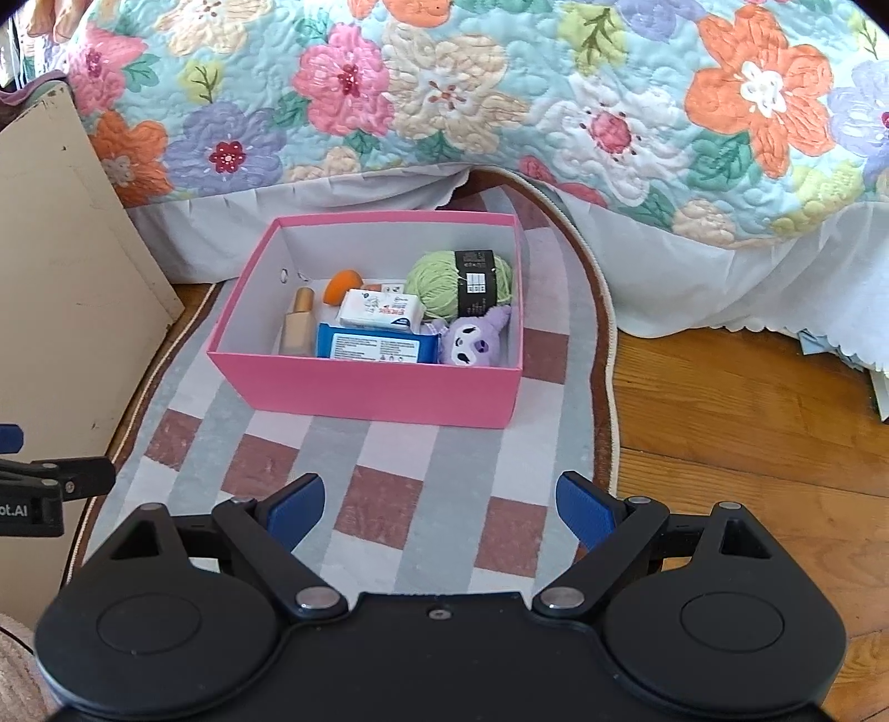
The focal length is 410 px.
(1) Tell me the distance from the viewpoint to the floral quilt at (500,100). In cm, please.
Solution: 30.4 cm
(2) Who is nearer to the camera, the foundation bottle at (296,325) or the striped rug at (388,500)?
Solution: the striped rug
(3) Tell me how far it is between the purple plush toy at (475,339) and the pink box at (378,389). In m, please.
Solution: 0.117 m
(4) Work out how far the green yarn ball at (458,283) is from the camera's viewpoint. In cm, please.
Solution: 41.8 cm
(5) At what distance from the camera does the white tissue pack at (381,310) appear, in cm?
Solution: 41.6 cm
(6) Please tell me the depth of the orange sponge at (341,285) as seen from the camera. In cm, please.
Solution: 47.3 cm
